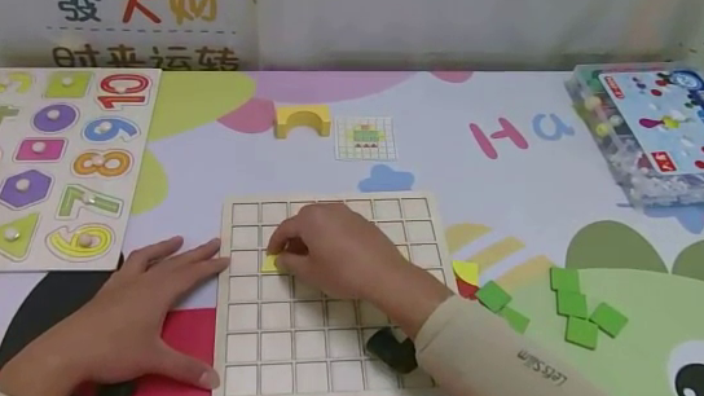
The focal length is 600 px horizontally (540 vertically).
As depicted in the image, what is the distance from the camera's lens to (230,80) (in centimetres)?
74.6

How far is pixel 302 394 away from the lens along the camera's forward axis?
0.53 metres

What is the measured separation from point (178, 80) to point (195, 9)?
10.1 cm

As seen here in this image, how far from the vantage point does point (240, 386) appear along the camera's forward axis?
52.1 cm

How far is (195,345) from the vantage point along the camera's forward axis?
533 millimetres

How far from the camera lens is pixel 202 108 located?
0.70m

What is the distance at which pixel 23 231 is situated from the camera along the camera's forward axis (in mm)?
578

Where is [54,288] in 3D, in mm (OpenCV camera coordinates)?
(-274, 91, 559)

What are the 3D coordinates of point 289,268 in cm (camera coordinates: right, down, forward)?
(-5.7, 6.9, 55.9)

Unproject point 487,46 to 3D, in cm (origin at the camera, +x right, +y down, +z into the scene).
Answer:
(18.5, -23.0, 80.1)

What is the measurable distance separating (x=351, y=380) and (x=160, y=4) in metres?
0.52

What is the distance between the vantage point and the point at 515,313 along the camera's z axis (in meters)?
0.58

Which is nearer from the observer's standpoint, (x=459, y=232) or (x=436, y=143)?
(x=459, y=232)

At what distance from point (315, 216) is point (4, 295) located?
292 millimetres

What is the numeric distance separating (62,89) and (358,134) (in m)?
0.36

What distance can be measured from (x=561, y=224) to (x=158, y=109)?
1.533 feet

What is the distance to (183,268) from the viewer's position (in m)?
0.55

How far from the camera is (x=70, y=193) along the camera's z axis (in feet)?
1.99

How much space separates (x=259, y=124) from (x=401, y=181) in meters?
0.18
